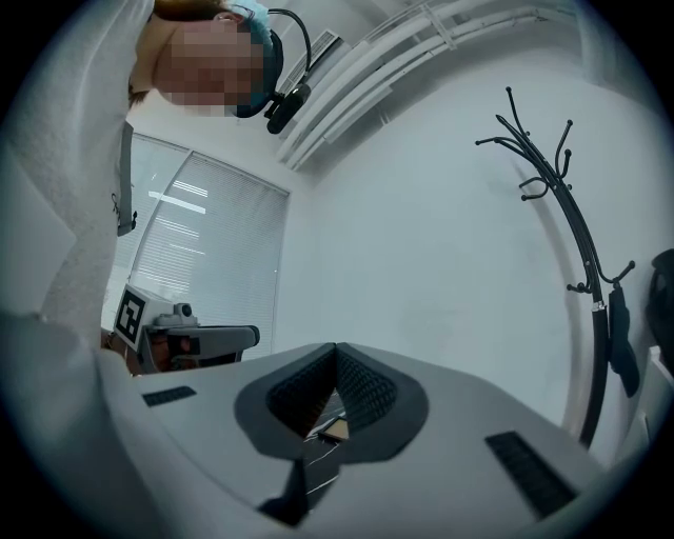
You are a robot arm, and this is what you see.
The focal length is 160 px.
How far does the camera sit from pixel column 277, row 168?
1578 millimetres

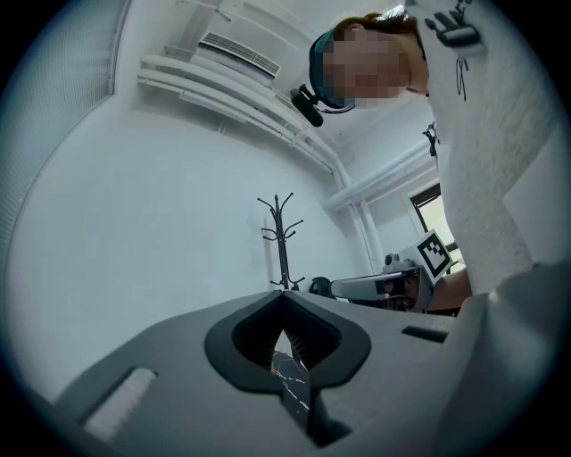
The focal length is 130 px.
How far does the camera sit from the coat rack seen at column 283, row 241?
993 millimetres

